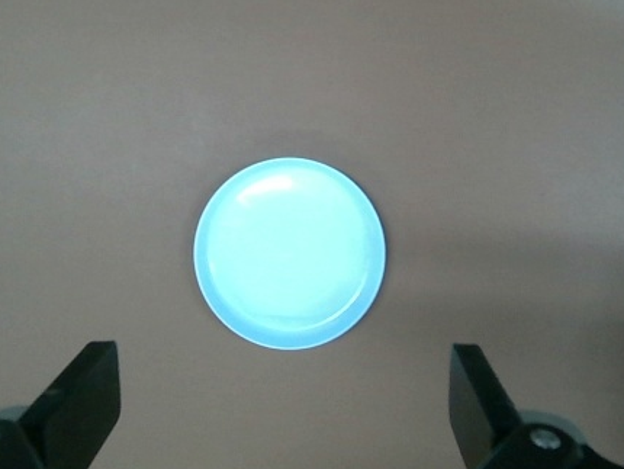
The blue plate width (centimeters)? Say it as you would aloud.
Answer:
Nineteen centimetres.
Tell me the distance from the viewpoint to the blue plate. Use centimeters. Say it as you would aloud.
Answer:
Fifty-six centimetres.
